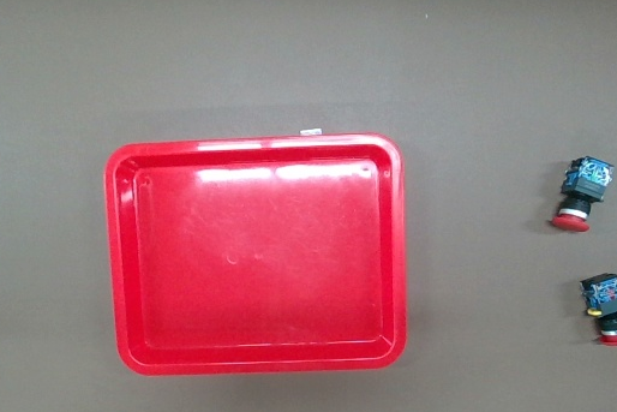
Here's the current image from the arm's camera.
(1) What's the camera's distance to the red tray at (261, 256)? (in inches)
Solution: 22 in.
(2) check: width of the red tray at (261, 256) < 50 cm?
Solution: Yes.
